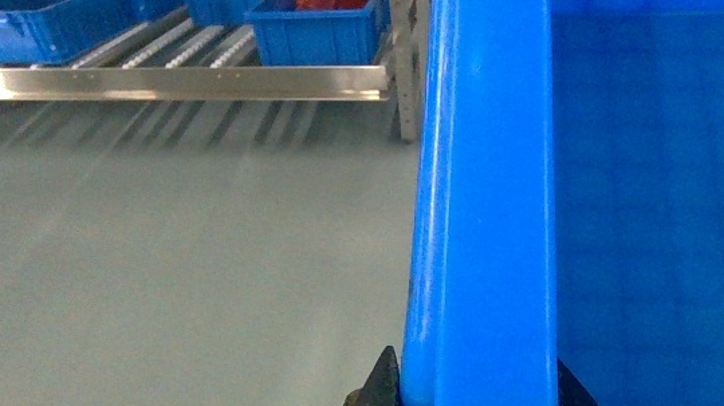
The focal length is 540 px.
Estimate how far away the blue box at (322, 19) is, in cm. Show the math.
True size ≈ 39.1 cm
Endpoints: (247, 19), (385, 19)
Size in the image = 385 - 247 = 138 px
Distance from the camera = focal length × true size / size in the image = 540 × 39.1 / 138 = 153.0 cm
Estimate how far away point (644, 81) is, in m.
0.26
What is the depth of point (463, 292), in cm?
6.9
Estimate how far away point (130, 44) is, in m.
1.84
